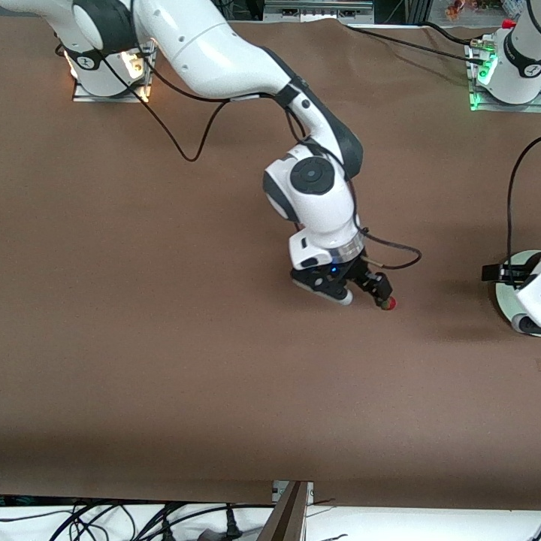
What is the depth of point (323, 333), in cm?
106.4
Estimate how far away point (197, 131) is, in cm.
123.1
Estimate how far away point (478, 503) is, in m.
0.95
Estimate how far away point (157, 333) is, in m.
1.06
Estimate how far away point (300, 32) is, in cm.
131.4
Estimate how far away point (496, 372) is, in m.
1.03
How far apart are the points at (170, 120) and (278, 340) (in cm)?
62.6
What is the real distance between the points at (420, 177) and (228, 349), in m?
0.61
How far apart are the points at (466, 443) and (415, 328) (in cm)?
25.1
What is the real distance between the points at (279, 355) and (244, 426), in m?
0.16
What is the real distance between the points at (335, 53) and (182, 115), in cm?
42.9
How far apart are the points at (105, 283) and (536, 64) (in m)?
1.10
